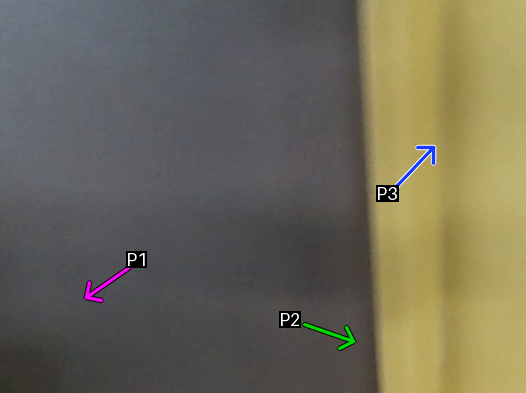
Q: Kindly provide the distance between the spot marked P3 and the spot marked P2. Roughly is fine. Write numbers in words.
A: eleven centimetres
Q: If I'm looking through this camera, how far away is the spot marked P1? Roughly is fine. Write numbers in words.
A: thirty-eight centimetres
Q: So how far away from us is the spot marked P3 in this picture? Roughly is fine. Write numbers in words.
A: twenty-nine centimetres
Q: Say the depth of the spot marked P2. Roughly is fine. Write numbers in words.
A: thirty-four centimetres
